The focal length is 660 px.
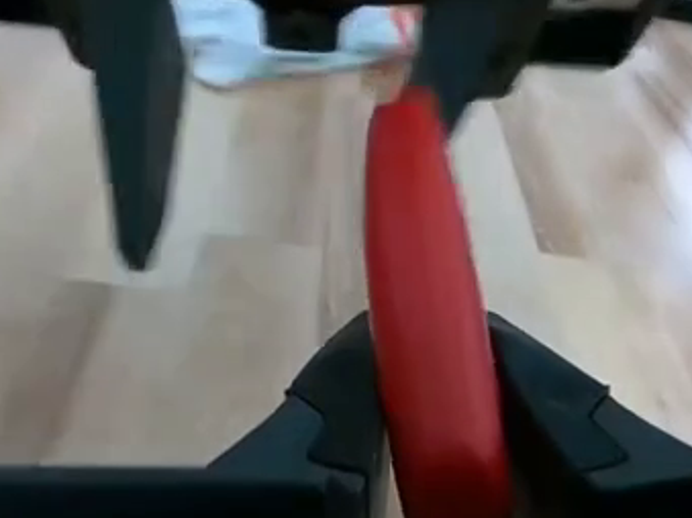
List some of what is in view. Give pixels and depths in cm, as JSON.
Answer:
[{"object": "red-handled T-driver", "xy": [423, 317], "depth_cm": 7.9}]

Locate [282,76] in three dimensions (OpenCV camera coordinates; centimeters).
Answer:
(-3.2, -9.4, 33.7)

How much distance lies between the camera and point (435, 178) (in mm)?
93

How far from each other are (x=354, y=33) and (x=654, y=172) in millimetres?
179

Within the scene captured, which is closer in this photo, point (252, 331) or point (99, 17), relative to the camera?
point (99, 17)

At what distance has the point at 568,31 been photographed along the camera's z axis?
0.164 meters

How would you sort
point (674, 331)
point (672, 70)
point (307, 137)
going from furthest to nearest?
point (672, 70), point (307, 137), point (674, 331)

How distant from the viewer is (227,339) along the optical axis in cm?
20.8

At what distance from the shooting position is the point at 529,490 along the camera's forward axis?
0.231ft

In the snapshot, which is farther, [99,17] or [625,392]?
[625,392]

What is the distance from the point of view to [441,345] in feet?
0.250

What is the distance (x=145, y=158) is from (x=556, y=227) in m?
0.200

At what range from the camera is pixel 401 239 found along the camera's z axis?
8.6 centimetres

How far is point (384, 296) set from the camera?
0.083 m

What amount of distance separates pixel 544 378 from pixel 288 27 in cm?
12.3

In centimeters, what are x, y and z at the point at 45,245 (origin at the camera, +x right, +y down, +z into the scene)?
(-10.1, -0.5, 22.4)

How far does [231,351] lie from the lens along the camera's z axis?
20.5 centimetres

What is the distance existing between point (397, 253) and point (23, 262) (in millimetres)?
173
